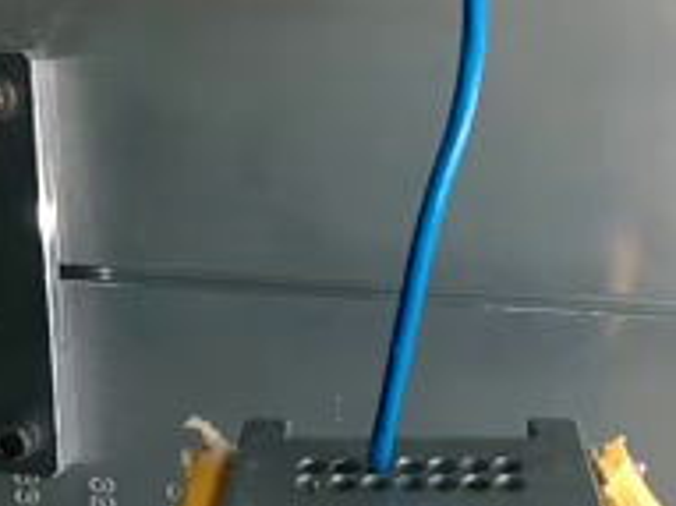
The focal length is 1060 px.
**Question:** Checking: how far is the surface at (157, 306) from my camera right now? [cm] No need to be exact.
**Answer:** The depth is 25 centimeters.

**Question:** how far is it the surface at (132, 221) to the surface at (164, 412)
[cm] No need to be exact.
**Answer:** I'd say 5 centimeters.

**Question:** Guess how far the surface at (192, 47) is from the lens. [cm] No need to be exact.
**Answer:** I'd say 24 centimeters.

**Question:** Give me the depth of the surface at (132, 221). [cm] No need to be exact.
**Answer:** That's 25 centimeters.

**Question:** If you measured straight from the surface at (157, 306) to the surface at (514, 242) with a ruler, what would you get? [cm] No need to be exact.
**Answer:** Looks like 8 centimeters.

